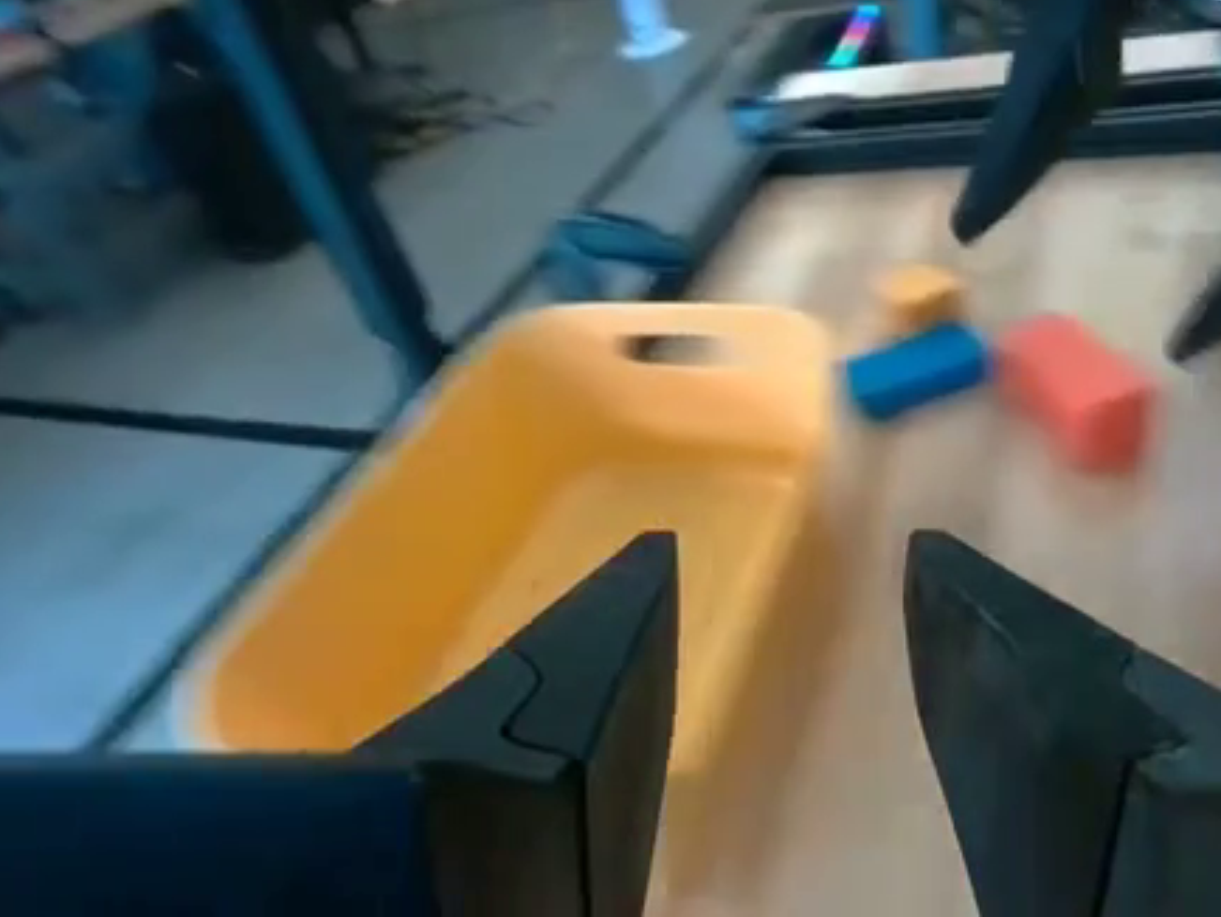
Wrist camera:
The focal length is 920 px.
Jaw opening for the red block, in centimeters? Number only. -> 3.9
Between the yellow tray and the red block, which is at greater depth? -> yellow tray
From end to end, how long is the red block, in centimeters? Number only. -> 6.8
